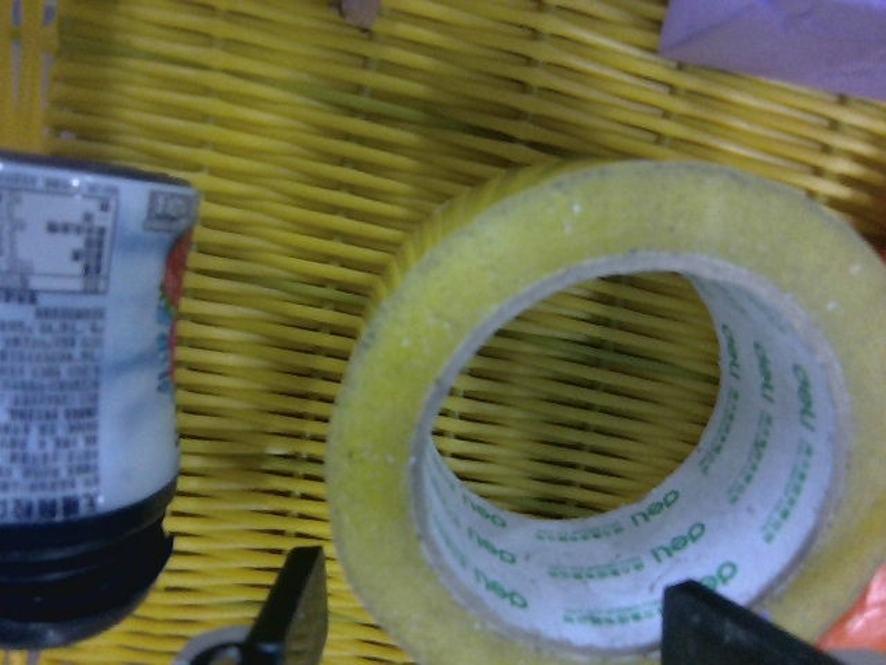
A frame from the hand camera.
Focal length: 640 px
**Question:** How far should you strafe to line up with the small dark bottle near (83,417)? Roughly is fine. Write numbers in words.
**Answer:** left: eight centimetres

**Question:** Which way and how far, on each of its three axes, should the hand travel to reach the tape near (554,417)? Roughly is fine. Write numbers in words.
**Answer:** right: two centimetres, then up: three centimetres, then forward: one centimetre

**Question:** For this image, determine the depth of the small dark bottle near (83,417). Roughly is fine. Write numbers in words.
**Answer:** eleven centimetres

